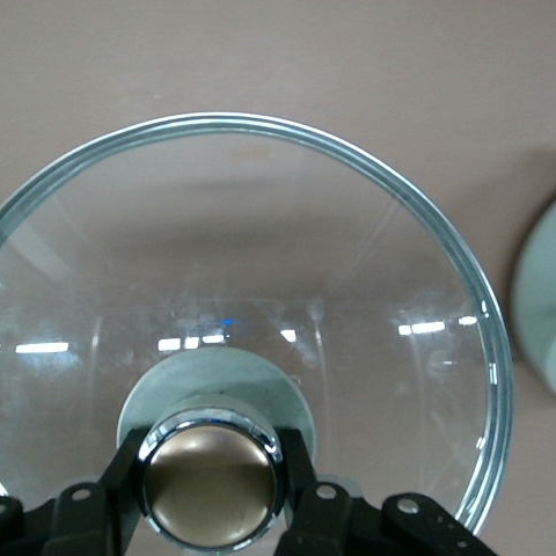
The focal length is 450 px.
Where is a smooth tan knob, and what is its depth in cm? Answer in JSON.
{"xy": [209, 481], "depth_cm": 13.0}
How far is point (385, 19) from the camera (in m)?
0.368
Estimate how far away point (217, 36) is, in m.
0.367
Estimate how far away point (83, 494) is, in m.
0.114
